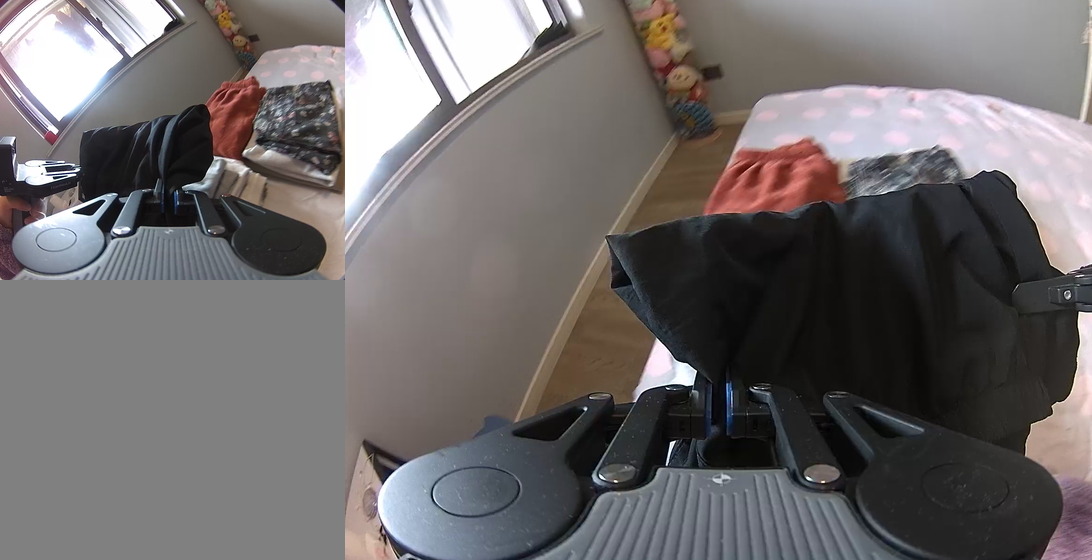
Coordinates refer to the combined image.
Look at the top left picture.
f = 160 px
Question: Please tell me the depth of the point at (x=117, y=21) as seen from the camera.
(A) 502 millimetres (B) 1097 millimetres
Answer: B

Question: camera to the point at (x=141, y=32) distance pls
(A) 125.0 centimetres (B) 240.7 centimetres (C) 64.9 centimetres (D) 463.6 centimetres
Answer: A

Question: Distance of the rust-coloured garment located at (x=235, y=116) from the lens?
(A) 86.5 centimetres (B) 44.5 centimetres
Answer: B

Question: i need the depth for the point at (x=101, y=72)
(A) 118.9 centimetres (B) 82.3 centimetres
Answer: A

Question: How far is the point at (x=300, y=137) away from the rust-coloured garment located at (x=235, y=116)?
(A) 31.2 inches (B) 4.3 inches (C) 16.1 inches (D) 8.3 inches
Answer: D

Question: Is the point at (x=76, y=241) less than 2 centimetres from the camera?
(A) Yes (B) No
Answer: B

